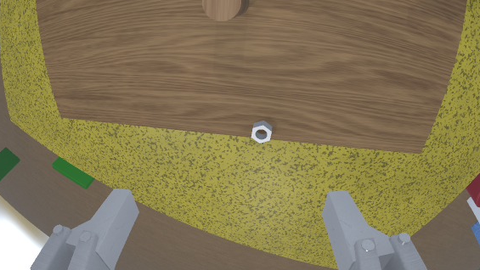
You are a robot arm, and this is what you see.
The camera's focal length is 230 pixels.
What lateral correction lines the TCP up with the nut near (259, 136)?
Right: 2 cm

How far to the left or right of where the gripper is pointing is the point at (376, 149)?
Right: 15 cm

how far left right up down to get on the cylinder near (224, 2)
Left: 1 cm, up: 8 cm

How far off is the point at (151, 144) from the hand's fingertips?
21 cm

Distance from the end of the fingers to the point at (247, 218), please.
25 cm

